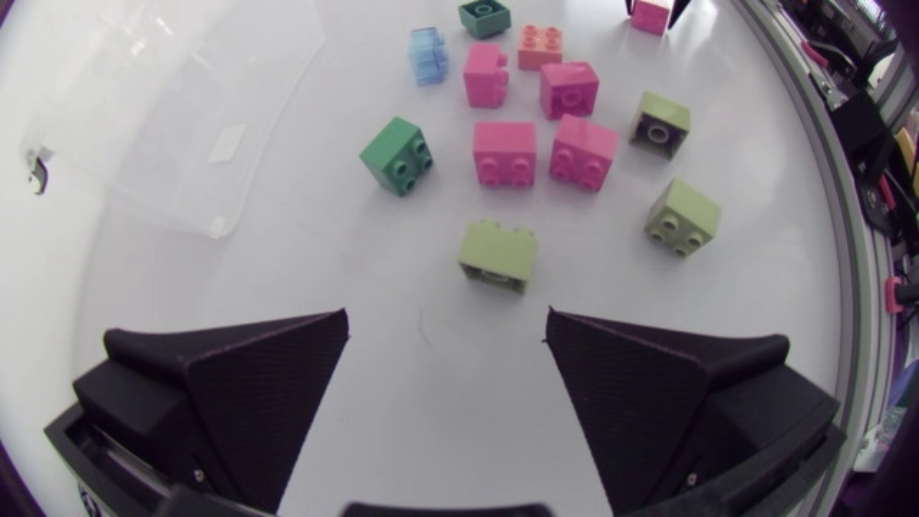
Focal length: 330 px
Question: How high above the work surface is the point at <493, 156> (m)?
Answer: 0.027 metres

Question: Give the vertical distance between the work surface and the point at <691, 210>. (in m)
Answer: 0.032 metres

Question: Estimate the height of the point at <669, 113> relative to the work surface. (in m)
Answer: 0.031 metres

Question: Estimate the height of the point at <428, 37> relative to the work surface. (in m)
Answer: 0.031 metres

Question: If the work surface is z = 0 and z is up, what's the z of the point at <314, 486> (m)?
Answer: 0.000 metres

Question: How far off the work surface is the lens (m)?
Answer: 0.161 metres

